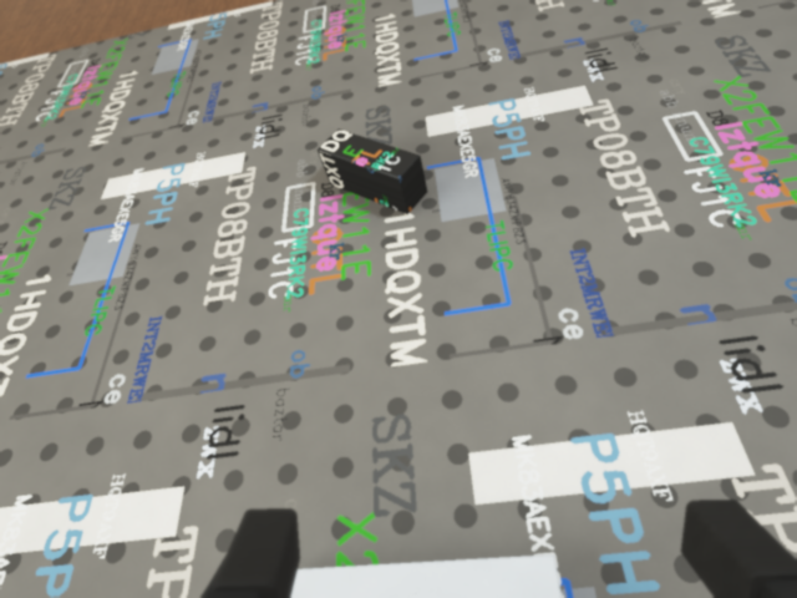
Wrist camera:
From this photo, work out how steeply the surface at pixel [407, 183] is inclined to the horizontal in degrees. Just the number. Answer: 90
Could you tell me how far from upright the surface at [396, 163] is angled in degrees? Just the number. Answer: 90
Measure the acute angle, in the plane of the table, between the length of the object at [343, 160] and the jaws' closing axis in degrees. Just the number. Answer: 37
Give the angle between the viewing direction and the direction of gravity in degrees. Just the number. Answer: 37
